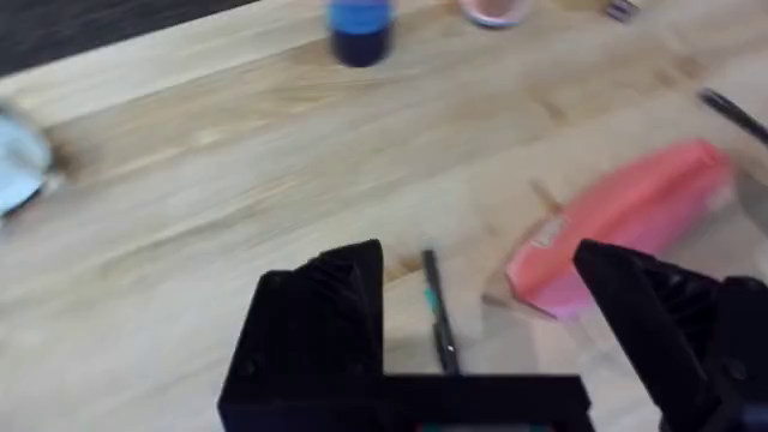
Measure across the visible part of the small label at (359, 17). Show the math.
Actual size ≈ 6.8 cm
Endpoints: (329, 17), (390, 17)
Apparent size = 390 - 329 = 61 px
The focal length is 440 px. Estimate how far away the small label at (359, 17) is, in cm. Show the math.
Distance from the camera = focal length * actual size / apparent size = 440 * 6.8 / 61 = 49.0 cm
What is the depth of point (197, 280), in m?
0.448
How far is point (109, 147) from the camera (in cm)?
50.0
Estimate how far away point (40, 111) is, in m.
0.515
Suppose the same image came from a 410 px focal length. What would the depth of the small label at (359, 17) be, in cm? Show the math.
Distance from the camera = focal length * actual size / apparent size = 410 * 6.8 / 61 = 45.7 cm
